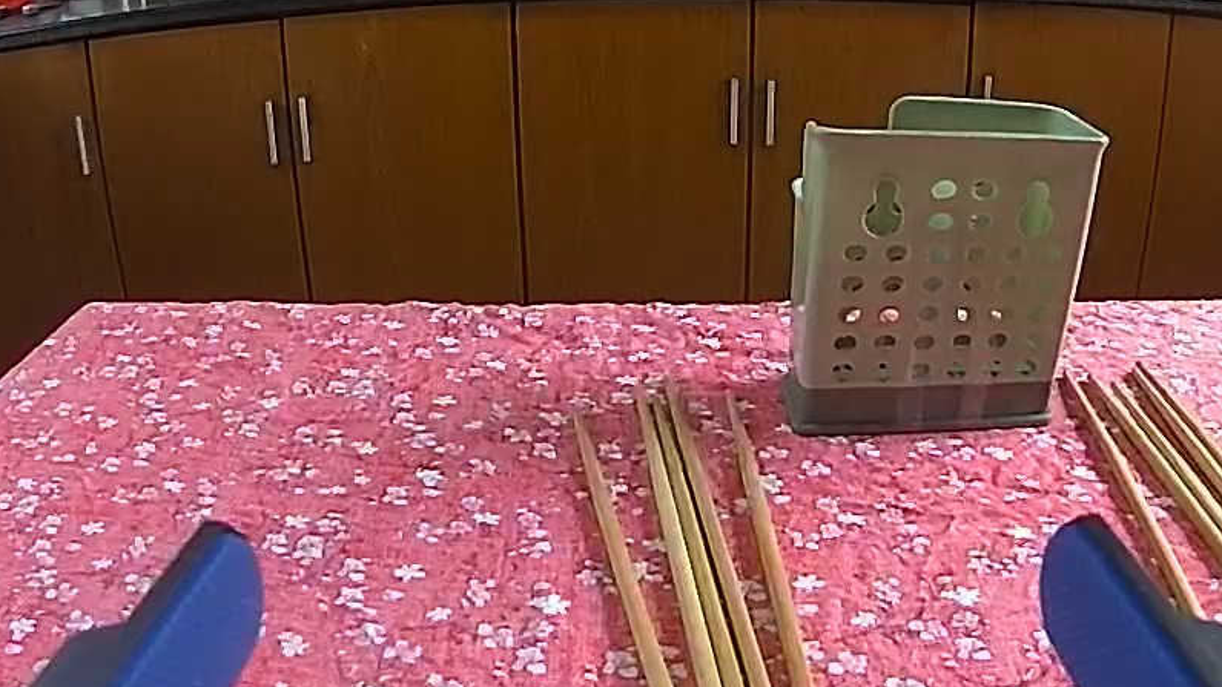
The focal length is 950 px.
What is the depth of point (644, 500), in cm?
37.5
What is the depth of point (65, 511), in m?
0.339
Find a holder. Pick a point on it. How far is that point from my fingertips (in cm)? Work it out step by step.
Where the fingertips would meet: at (653, 518), depth ≈ 13.1 cm
Holder: at (944, 269), depth ≈ 39.1 cm
Ahead = object depth − fingertip depth = 39.1 − 13.1 = 26.0 cm
Right of the fingertips ≈ 12.4 cm
Down from the fingertips ≈ -3.6 cm
Straight-line distance = √(ahead² + right² + down²) = √(26.0² + 12.4² + (-3.6)²) = 29.0 cm
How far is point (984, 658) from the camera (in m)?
0.281
